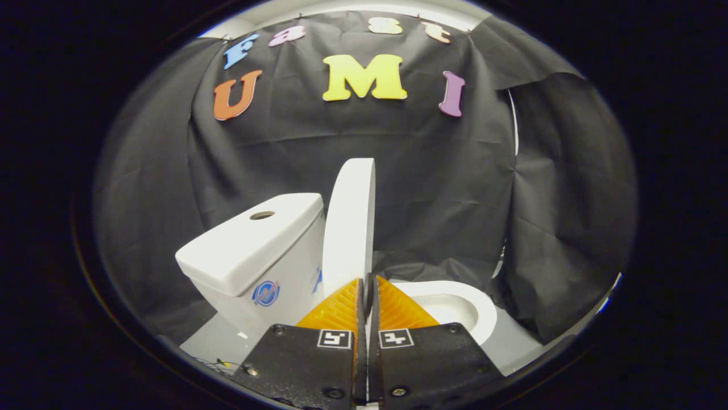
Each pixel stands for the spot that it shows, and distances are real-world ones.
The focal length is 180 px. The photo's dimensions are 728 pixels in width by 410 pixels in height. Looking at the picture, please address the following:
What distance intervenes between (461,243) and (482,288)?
16.59 inches

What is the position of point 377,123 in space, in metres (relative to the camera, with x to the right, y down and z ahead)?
(0.042, -0.462, 0.794)

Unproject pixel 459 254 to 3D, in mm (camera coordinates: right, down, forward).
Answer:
(618, 370, 1110)

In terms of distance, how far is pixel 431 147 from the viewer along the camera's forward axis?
0.868 metres

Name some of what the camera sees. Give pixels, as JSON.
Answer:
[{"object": "tank", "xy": [250, 245]}]

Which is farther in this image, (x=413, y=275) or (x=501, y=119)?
(x=413, y=275)

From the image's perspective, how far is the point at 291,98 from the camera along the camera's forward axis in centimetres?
70.1

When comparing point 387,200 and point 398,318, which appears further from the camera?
point 387,200

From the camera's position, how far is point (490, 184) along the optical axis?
89.8 cm

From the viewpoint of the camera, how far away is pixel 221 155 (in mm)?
755

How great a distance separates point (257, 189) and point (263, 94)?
61.7 cm

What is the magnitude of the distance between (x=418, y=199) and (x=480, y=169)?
42.7 cm

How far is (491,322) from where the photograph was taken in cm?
30.3

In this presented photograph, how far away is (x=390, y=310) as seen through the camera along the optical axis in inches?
3.52

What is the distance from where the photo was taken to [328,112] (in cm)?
75.3

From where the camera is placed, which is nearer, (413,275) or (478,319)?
(478,319)

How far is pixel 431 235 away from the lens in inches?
43.11

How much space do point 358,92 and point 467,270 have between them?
54.72 inches
